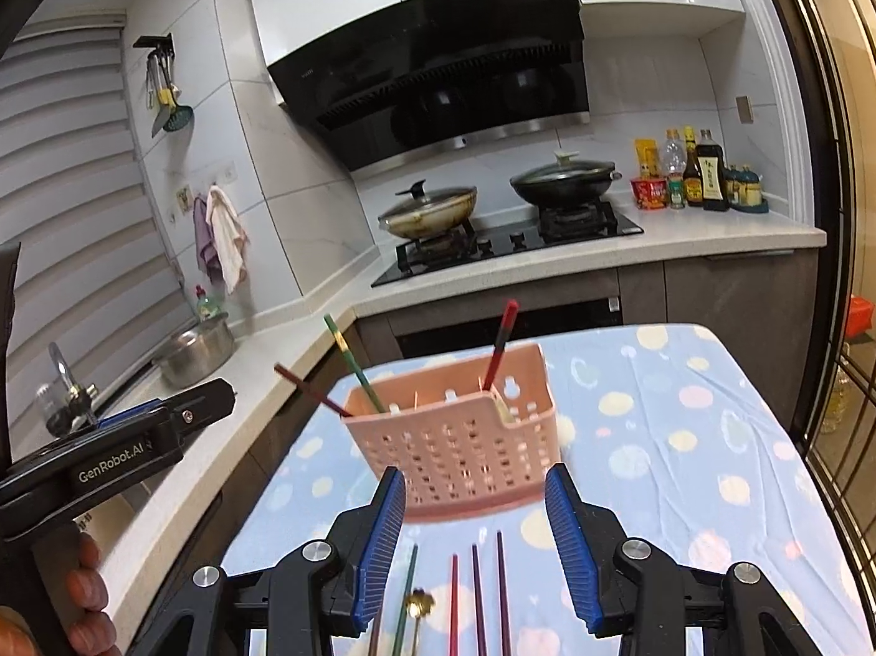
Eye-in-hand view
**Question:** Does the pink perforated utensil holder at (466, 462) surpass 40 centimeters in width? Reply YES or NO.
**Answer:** NO

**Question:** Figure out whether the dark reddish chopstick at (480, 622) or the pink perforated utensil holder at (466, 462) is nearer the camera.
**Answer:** the dark reddish chopstick

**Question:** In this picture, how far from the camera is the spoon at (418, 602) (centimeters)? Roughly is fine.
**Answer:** 30 centimeters

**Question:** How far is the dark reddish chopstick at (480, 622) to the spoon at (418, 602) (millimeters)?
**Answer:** 59 millimeters

